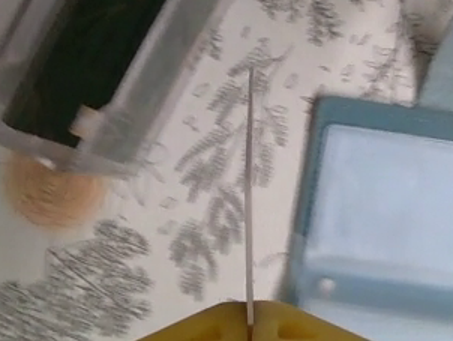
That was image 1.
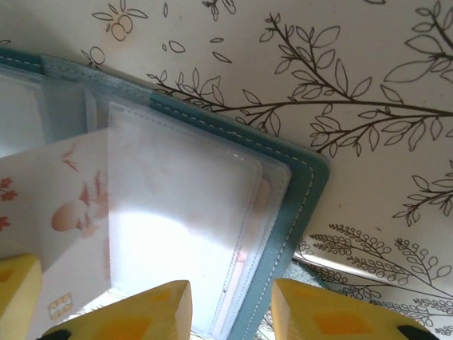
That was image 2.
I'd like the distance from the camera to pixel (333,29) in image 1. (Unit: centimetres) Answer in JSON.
{"answer_cm": 23.4}
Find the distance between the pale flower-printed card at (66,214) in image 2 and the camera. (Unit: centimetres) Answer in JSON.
{"answer_cm": 10.4}
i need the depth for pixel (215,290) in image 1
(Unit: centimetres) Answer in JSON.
{"answer_cm": 24.9}
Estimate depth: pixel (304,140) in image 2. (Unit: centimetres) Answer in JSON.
{"answer_cm": 8.5}
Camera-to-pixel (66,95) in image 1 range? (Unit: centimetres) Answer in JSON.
{"answer_cm": 19.7}
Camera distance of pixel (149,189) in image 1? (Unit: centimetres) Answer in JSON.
{"answer_cm": 24.2}
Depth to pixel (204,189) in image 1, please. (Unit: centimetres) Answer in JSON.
{"answer_cm": 24.3}
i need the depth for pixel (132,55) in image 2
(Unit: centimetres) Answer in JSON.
{"answer_cm": 9.6}
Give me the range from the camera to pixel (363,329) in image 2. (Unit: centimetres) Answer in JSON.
{"answer_cm": 6.4}
